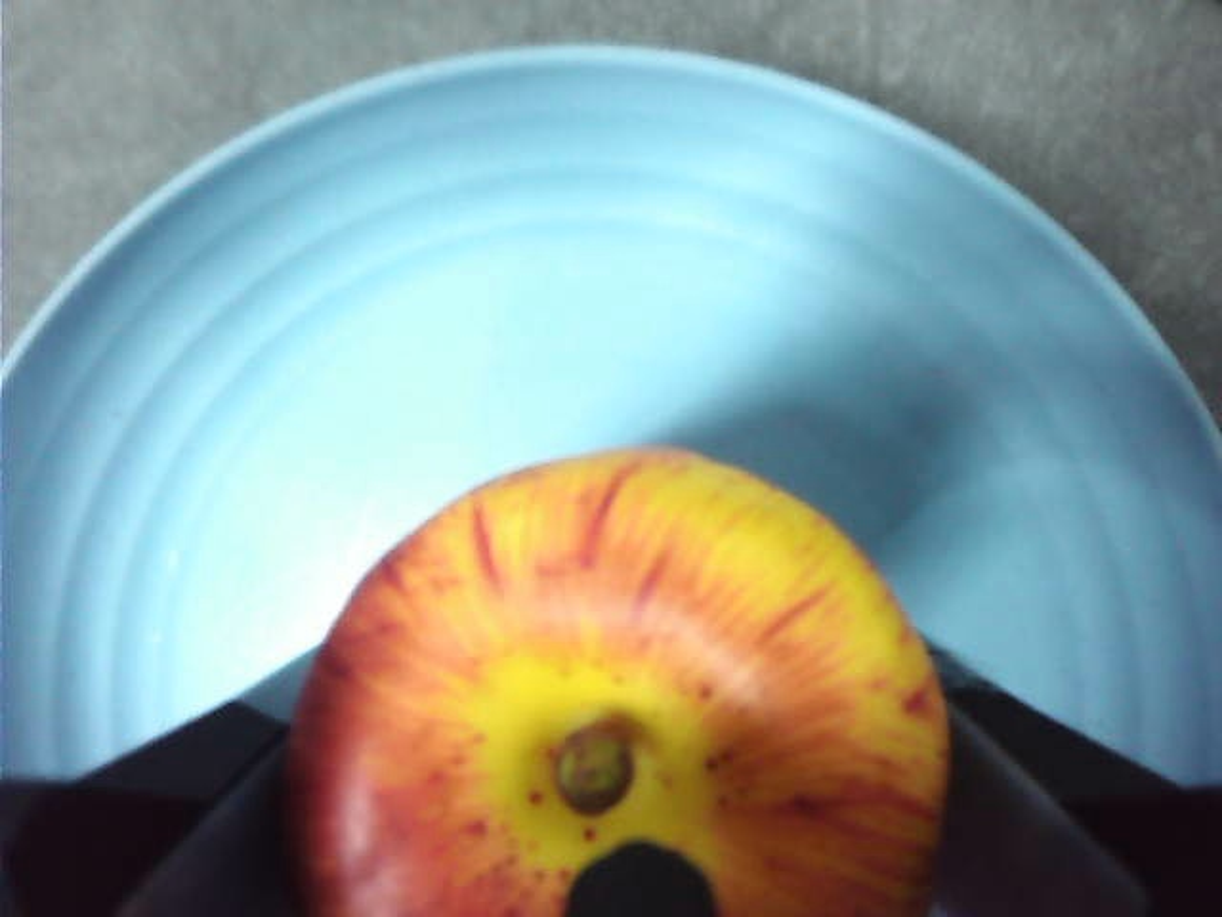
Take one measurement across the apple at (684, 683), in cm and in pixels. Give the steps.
Actual span ≈ 6.6 cm
Endpoints: (306, 683), (938, 683)
Apparent span = 938 - 306 = 632 px
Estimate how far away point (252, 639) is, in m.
0.148
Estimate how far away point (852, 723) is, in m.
0.081
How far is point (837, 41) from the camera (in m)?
0.147
